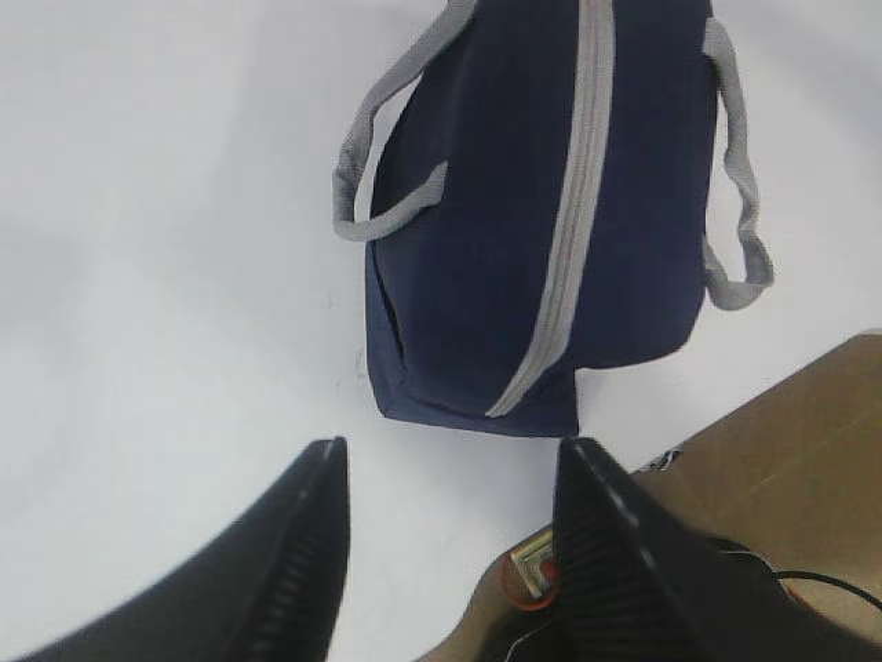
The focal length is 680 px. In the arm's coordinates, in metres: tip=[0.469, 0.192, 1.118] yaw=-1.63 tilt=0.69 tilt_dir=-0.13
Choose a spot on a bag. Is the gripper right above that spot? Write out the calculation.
Bag: pixel (538, 251)
Going straight down, the gripper lands at: (414, 526)
Error right in the picture ~ 0.043 m
Error up in the picture ~ 0.105 m
Picture right, in the arm's axes = (cos(yaw), sin(yaw)) = (cos(-1.63), sin(-1.63)) = (-0.059, -0.998)
Picture up, in the arm's axes = (-sin(yaw), cos(yaw)) = (0.998, -0.059)
Move = error right * picture right + error up * picture up = 0.043 * (-0.059, -0.998) + 0.105 * (0.998, -0.059) = (0.102, -0.049) m
New position = tip + move = (0.469, 0.192) + (0.102, -0.049) = (0.571, 0.143) m
Length of the move = sqrt(0.102**2 + (-0.049)**2) = 0.113 m
Lined up (within 0.02 m)? 0.113 >= 0.02, so no
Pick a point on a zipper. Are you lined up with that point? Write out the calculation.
Zipper: pixel (593, 90)
Going straight down, the gripper lands at: (414, 526)
Error right in the picture ~ 0.066 m
Error up in the picture ~ 0.173 m
Picture right, in the arm's axes = (cos(yaw), sin(yaw)) = (cos(-1.63), sin(-1.63)) = (-0.059, -0.998)
Picture up, in the arm's axes = (-sin(yaw), cos(yaw)) = (0.998, -0.059)
Move = error right * picture right + error up * picture up = 0.066 * (-0.059, -0.998) + 0.173 * (0.998, -0.059) = (0.169, -0.076) m
New position = tip + move = (0.469, 0.192) + (0.169, -0.076) = (0.638, 0.116) m
Length of the move = sqrt(0.169**2 + (-0.076)**2) = 0.185 m
Lined up (within 0.02 m)? 0.185 >= 0.02, so no
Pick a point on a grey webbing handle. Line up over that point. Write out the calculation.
Grey webbing handle: pixel (363, 124)
Going straight down, the gripper lands at: (414, 526)
Error right in the picture ~ -0.038 m
Error up in the picture ~ 0.214 m
Picture right, in the arm's axes = (cos(yaw), sin(yaw)) = (cos(-1.63), sin(-1.63)) = (-0.059, -0.998)
Picture up, in the arm's axes = (-sin(yaw), cos(yaw)) = (0.998, -0.059)
Move = error right * picture right + error up * picture up = -0.038 * (-0.059, -0.998) + 0.214 * (0.998, -0.059) = (0.216, 0.025) m
New position = tip + move = (0.469, 0.192) + (0.216, 0.025) = (0.685, 0.217) m
Length of the move = sqrt(0.216**2 + 0.025**2) = 0.217 m
Already lined up (within 0.02 m)? 0.217 >= 0.02, so no
